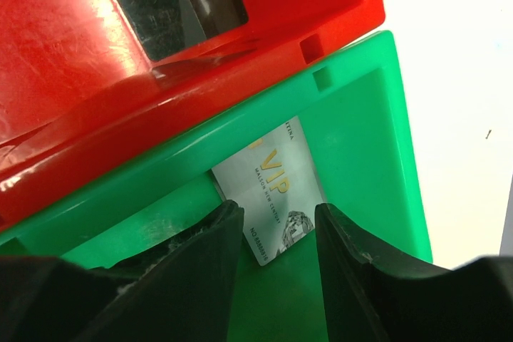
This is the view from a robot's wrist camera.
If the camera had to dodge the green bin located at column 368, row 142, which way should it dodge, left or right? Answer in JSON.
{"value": "left"}

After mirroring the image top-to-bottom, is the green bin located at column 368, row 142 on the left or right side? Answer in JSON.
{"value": "right"}

